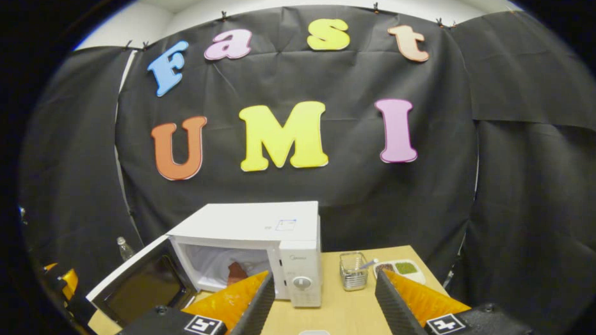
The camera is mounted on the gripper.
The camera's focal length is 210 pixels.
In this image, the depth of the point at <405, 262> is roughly 558 millimeters.
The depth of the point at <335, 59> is 742 millimeters.
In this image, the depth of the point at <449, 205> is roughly 738 millimeters.
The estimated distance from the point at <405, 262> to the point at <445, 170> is 494 millimeters.
